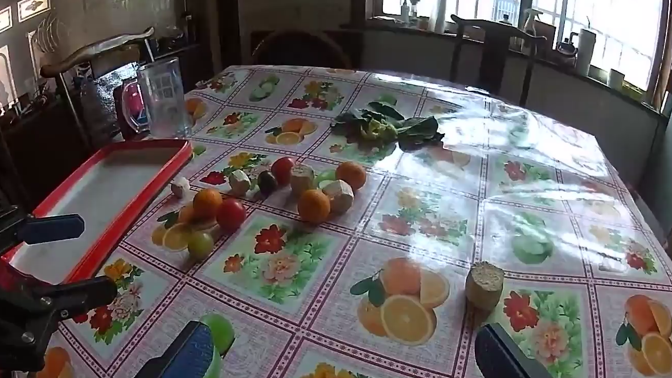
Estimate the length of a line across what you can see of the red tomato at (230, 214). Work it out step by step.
Actual size ≈ 3.3 cm
Edge pixels: (222, 229), (238, 201)
Size in pixels = √((238 - 222)² + (229 - 201)²) = 32 px
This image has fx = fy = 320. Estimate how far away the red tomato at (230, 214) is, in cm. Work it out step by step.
Depth = focal length × actual size / size in pixels = 320 × 3.3 / 32 = 33.0 cm
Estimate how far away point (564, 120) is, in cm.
122.6
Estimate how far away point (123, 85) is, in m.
0.408
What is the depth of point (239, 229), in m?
0.323
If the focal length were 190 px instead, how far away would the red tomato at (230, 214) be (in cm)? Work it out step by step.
Depth = focal length × actual size / size in pixels = 190 × 3.3 / 32 = 19.6 cm
